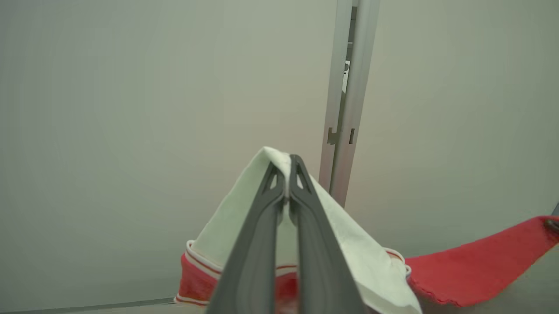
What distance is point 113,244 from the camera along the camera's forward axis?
432 millimetres

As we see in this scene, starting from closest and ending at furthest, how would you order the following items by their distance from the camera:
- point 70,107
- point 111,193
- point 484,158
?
1. point 70,107
2. point 111,193
3. point 484,158

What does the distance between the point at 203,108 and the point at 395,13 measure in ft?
1.356

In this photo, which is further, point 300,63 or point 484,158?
point 484,158

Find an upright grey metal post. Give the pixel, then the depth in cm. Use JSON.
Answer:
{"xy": [349, 108], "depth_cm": 44.9}

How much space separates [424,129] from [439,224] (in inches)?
12.14

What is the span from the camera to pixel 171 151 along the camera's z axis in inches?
15.86

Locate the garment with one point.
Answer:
(471,270)

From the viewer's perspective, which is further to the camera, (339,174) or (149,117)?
(339,174)

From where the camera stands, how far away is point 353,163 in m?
0.490

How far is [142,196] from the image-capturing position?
41.6 cm

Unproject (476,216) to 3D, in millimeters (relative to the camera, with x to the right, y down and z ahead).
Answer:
(588, 205, 615)

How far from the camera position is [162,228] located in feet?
1.458

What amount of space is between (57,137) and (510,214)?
120.0 cm

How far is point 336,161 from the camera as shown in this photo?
0.484 meters

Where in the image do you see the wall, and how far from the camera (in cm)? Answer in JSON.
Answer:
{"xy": [131, 108], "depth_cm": 36.7}

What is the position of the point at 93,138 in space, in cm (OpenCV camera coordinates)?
(-33.9, -1.8, 36.7)

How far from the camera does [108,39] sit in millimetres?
329

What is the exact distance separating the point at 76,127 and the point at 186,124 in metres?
0.187

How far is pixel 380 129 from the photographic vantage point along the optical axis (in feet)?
1.558
